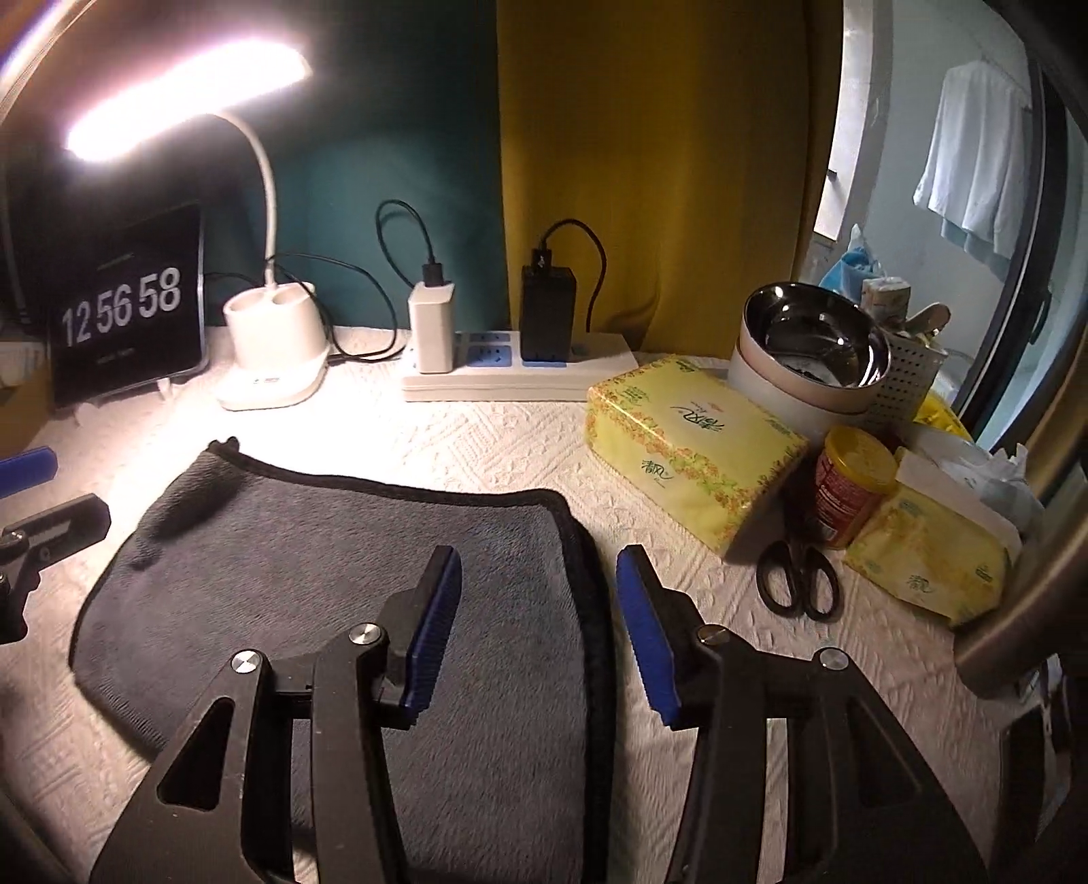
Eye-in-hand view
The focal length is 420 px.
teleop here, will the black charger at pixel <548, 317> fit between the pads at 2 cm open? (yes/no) no
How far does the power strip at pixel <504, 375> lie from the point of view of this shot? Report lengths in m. 0.305 m
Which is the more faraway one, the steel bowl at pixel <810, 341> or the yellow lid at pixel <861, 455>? the steel bowl
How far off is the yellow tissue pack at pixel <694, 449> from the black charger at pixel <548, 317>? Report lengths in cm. 14.5 cm
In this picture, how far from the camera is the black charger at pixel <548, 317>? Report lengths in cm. 29.2 cm
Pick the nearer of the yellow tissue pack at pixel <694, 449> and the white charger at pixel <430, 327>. the yellow tissue pack
